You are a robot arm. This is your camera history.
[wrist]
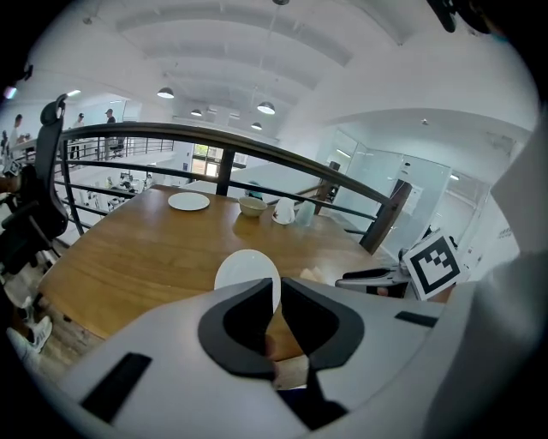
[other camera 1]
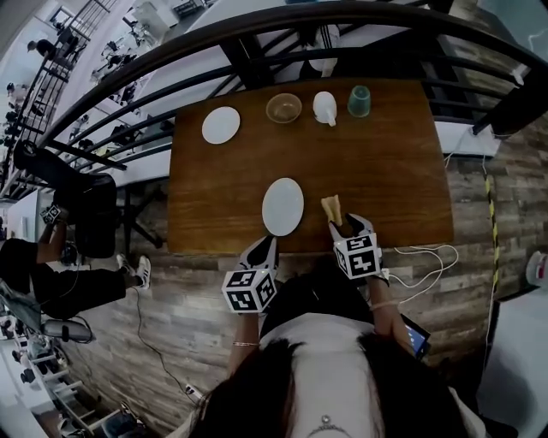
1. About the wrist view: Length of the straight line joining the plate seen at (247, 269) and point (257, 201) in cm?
about 32 centimetres
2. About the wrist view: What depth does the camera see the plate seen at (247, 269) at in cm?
about 26 centimetres
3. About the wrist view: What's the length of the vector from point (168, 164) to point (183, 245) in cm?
about 524 centimetres
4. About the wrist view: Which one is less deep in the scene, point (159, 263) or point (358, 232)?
point (159, 263)
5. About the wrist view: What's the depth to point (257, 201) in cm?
about 53 centimetres
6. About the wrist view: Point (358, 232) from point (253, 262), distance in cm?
about 123 centimetres
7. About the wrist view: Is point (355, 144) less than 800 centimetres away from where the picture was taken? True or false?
true
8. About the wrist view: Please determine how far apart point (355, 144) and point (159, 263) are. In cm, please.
about 484 centimetres
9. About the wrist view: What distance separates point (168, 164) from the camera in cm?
about 364 centimetres
